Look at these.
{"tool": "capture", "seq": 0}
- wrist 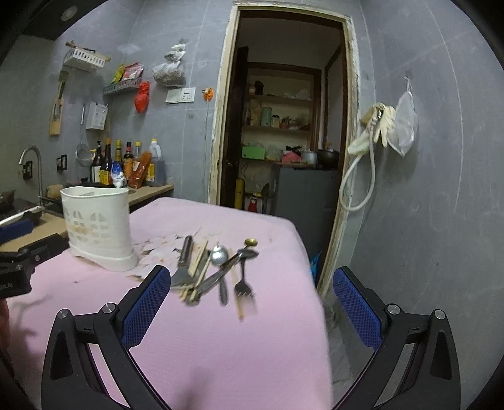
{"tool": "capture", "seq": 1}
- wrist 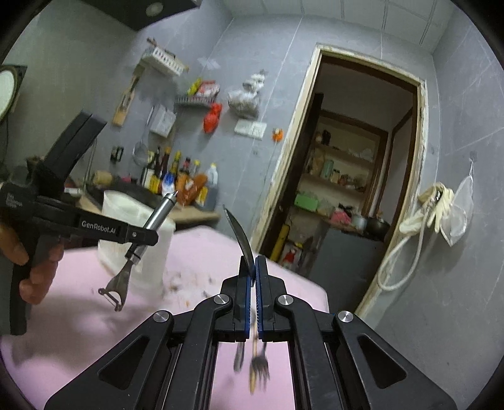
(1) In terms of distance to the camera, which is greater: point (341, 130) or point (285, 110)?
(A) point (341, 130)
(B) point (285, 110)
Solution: (A)
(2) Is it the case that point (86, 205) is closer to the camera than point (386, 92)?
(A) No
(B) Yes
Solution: (B)
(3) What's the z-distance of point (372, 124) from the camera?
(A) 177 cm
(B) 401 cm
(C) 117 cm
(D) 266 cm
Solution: (A)
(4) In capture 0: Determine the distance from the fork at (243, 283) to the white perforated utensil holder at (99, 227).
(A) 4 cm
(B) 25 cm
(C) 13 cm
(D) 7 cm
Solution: (B)
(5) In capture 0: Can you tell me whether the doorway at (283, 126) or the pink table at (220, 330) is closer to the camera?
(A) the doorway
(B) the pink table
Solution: (B)
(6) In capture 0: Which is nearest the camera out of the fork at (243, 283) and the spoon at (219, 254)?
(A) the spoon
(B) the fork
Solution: (B)
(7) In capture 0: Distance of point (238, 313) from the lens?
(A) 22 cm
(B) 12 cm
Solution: (A)
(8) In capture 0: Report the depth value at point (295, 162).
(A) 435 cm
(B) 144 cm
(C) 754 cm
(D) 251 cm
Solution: (B)
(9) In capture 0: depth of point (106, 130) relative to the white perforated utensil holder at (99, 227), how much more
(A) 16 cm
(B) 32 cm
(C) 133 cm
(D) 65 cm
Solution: (D)
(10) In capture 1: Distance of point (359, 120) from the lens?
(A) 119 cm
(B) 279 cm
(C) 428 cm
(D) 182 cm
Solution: (D)
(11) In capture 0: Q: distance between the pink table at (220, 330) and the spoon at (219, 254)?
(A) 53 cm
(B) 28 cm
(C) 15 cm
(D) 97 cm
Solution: (C)
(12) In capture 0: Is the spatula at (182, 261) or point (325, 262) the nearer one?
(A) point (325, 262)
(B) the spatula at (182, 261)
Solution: (B)
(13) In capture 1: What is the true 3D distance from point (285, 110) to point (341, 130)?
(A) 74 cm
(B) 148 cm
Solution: (B)
